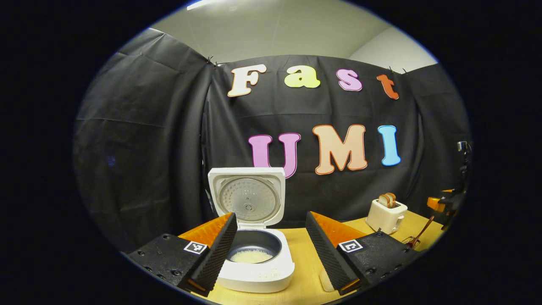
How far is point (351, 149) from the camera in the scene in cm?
70.3

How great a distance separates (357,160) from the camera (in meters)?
0.694

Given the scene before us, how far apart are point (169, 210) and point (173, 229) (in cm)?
12.8

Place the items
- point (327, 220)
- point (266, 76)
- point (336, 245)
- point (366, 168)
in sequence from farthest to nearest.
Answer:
point (266, 76)
point (366, 168)
point (327, 220)
point (336, 245)

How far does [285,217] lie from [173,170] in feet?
2.362

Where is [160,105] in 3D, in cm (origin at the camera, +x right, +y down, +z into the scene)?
(-53.1, -26.7, 45.2)

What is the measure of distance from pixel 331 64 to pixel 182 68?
3.447 ft

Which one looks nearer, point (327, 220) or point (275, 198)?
point (327, 220)

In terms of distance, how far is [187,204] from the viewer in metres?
0.611

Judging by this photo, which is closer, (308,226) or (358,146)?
(308,226)

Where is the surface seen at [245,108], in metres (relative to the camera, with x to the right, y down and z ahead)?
(-0.160, -0.338, 0.829)

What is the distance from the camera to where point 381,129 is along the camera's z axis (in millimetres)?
667

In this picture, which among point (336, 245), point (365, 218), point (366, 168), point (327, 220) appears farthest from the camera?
point (366, 168)

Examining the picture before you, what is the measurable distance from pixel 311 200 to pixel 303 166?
0.241 meters

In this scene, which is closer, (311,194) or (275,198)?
(275,198)

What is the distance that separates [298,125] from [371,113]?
21.22 inches

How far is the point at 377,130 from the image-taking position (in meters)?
0.677

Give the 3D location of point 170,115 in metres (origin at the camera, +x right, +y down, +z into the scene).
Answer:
(-0.517, -0.228, 0.530)

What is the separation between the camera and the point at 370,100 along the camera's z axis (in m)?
0.687

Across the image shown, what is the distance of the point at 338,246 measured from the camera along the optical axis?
6.6cm

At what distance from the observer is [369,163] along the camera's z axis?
681mm

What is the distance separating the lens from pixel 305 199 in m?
0.745

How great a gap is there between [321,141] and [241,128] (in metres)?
0.496
